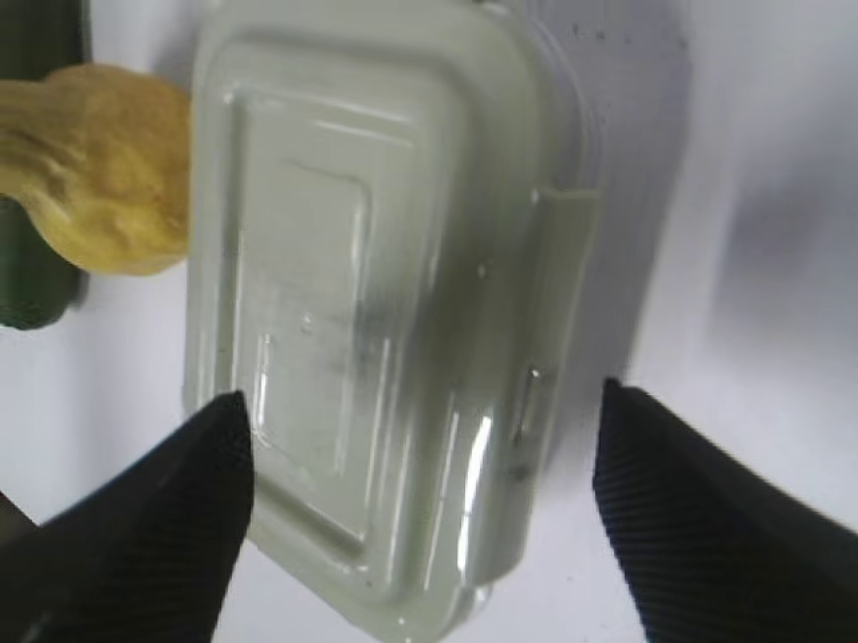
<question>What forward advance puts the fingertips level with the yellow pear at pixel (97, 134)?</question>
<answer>11.3 cm</answer>
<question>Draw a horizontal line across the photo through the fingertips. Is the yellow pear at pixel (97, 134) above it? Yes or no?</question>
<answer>yes</answer>
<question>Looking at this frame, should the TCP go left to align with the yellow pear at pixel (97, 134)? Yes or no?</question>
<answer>yes</answer>
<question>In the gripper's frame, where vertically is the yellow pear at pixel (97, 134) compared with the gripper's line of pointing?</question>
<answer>3.4 cm up</answer>
